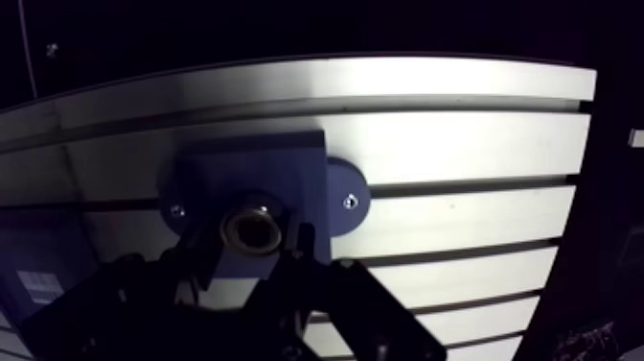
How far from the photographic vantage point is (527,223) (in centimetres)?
21.5

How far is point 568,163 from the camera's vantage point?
0.640ft

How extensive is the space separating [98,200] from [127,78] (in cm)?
8.3

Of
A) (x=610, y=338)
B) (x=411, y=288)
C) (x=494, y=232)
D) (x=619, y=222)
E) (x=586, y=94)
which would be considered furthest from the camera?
(x=610, y=338)

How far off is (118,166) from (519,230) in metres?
0.26

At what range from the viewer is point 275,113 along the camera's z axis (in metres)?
0.19

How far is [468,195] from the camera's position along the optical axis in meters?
0.21

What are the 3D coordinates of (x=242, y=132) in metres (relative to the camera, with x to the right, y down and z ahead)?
(-0.039, -0.030, 0.186)

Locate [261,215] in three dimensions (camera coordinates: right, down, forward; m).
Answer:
(-0.026, 0.012, 0.169)

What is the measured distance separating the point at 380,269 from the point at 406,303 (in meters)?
0.04

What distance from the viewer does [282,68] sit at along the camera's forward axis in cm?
17.2

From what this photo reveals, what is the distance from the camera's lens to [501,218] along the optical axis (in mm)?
213

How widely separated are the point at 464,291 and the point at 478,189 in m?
0.08

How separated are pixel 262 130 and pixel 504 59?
0.14m

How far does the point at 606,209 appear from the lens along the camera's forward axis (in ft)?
4.11

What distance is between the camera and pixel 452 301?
0.25 metres

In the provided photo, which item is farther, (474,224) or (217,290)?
(217,290)

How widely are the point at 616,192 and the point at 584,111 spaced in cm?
153.9

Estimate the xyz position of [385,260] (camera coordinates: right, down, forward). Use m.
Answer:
(0.043, 0.045, 0.231)

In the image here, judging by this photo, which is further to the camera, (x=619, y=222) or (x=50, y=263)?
(x=619, y=222)

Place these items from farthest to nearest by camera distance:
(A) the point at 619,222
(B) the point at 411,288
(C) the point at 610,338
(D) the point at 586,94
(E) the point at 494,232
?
(C) the point at 610,338
(A) the point at 619,222
(B) the point at 411,288
(E) the point at 494,232
(D) the point at 586,94

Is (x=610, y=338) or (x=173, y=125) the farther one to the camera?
(x=610, y=338)

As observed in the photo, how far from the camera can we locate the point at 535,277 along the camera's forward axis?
239mm
